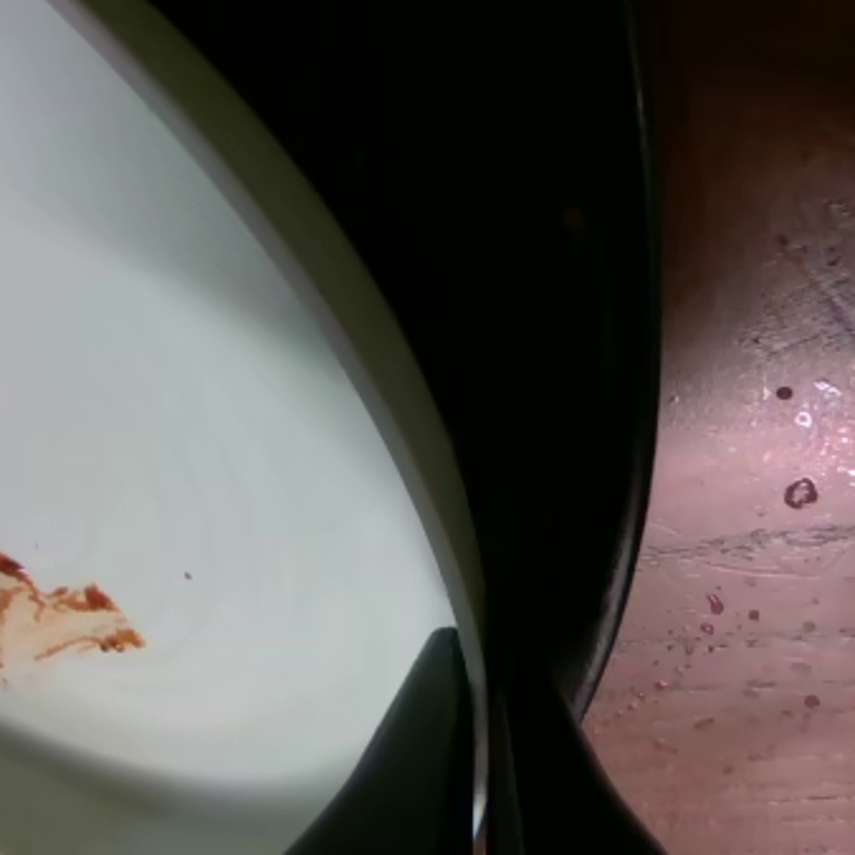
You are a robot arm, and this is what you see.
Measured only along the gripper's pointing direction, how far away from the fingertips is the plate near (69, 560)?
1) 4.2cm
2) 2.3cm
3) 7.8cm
1)
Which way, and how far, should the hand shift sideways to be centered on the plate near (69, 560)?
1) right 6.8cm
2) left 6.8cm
2)
